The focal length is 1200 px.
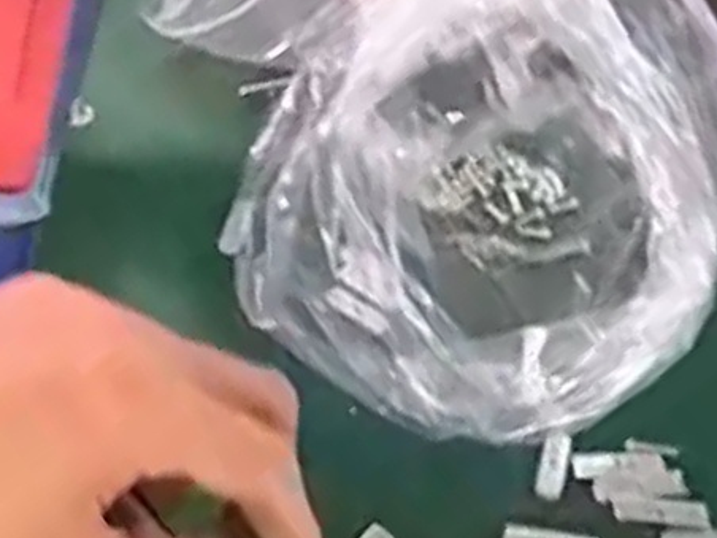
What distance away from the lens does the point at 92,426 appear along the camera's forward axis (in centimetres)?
26.5

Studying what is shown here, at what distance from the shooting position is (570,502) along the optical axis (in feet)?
1.271

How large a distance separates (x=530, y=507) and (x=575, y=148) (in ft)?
0.512

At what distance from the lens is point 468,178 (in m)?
0.467

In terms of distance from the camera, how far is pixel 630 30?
15.61 inches

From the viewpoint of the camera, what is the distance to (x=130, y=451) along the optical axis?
0.271 metres

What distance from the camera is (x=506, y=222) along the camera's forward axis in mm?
457

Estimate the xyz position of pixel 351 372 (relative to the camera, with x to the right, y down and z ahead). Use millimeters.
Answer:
(-2, 33, 389)

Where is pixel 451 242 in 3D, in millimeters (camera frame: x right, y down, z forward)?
(33, -10, 443)

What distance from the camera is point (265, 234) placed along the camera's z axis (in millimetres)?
419

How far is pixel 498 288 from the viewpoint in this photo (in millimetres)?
435

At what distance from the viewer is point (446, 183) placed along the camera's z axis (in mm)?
464

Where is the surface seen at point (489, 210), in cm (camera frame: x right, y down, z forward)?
(4.9, -2.2, 45.9)
